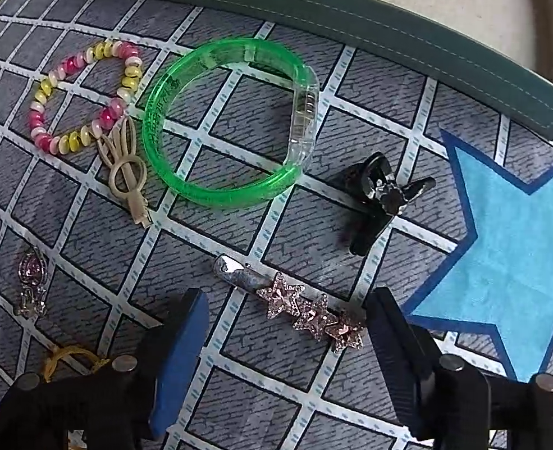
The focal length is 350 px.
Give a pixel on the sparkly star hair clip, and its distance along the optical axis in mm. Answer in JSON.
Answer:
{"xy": [295, 304], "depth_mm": 127}

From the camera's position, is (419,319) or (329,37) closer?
(419,319)

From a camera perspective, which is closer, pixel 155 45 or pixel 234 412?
pixel 234 412

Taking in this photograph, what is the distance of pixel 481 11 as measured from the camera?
14.8cm

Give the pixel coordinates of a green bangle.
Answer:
(227,130)

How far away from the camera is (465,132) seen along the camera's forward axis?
0.456 feet

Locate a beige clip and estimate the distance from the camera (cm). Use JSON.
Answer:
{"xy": [127, 174], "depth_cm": 14.0}

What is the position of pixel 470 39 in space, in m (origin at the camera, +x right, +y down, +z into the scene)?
(0.078, -0.074, 0.108)

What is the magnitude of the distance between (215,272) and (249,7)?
12.8 cm

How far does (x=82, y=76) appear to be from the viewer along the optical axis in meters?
0.156

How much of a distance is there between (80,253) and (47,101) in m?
0.094

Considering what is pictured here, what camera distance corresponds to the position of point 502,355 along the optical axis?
0.120 metres

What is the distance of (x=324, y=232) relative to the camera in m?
0.134

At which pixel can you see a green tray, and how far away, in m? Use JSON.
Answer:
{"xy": [351, 10], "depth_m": 0.125}

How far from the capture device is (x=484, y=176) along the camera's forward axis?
135mm

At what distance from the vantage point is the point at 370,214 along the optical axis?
134 millimetres

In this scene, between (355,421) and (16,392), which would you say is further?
(355,421)

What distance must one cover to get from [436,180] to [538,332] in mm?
88

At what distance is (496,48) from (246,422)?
0.221 metres

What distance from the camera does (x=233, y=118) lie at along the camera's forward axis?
146 mm

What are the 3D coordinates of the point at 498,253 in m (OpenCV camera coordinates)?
(0.097, 0.014, 0.128)
